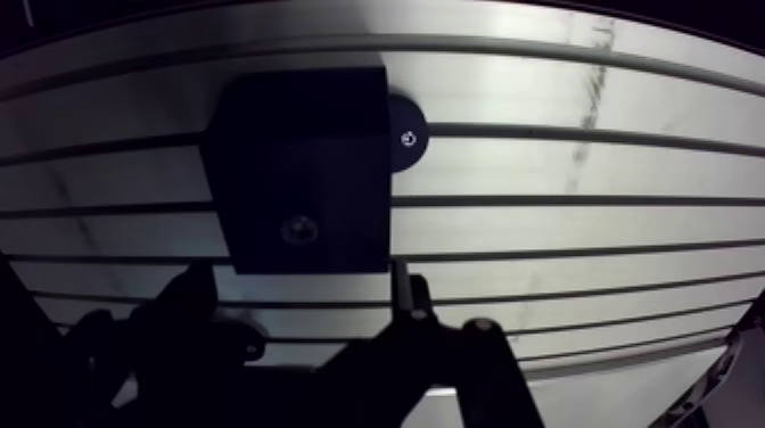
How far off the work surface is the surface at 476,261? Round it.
0.00 m
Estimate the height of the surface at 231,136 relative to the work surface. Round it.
0.06 m
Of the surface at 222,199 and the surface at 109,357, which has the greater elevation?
The surface at 109,357
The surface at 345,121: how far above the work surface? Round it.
0.06 m
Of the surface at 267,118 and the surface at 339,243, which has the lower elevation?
The surface at 267,118
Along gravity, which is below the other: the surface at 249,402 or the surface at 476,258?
The surface at 476,258
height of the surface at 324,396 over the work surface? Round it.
0.17 m
